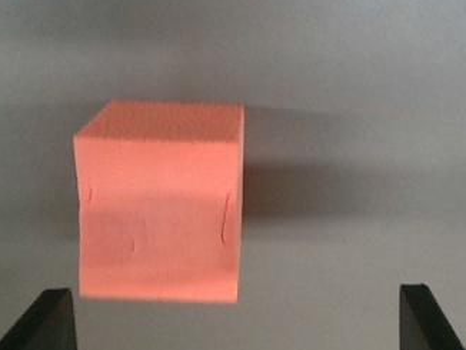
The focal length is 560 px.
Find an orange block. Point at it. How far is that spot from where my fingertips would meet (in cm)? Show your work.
Where the fingertips would meet: pixel (238, 300), depth ~ 16.4 cm
Orange block: pixel (160, 202), depth ~ 19.8 cm
Forward = object depth - fingertip depth = 19.8 - 16.4 = 3.4 cm
Right of the fingertips ~ -3.0 cm
Down from the fingertips ~ -2.3 cm
Distance = sqrt(forward**2 + right**2 + down**2) = sqrt(3.4**2 + (-3.0)**2 + (-2.3)**2) = 5.1 cm
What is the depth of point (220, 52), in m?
0.243
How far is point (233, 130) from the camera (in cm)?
21.2
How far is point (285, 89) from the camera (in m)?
0.247
